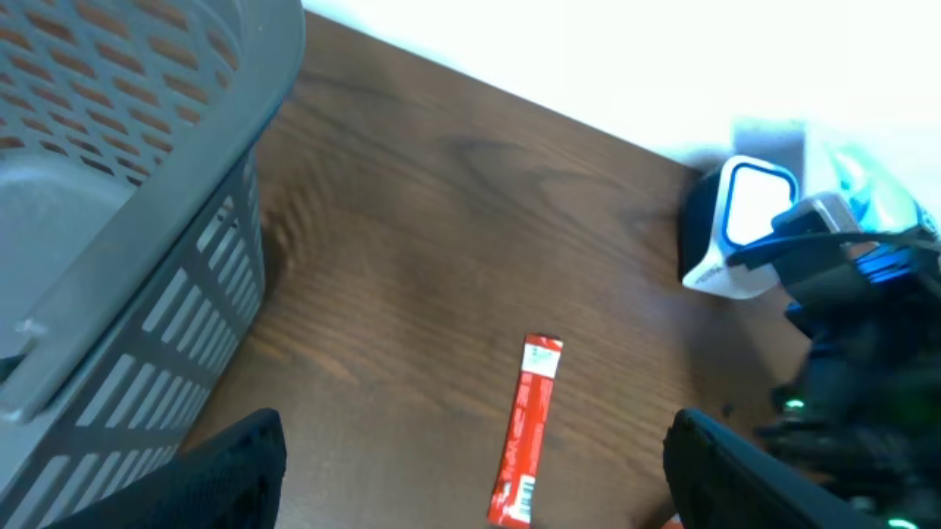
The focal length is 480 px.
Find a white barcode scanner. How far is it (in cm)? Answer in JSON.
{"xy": [746, 191], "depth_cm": 45.8}
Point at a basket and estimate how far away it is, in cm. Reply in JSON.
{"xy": [144, 81], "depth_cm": 24.8}
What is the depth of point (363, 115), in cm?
48.2
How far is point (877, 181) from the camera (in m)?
0.367
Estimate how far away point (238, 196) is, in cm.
23.2
